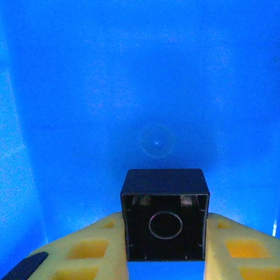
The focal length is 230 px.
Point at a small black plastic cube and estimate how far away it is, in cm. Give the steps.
Location: (165, 198)
Edge pixels: (165, 169), (165, 261)
Apparent size = 261 - 169 = 92 px
Physical size ≈ 3.5 cm
Depth = focal length × physical size / apparent size = 230 × 3.5 / 92 = 8.8 cm
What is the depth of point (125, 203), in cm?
8.2
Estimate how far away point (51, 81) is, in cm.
10.2
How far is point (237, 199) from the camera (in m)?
0.119
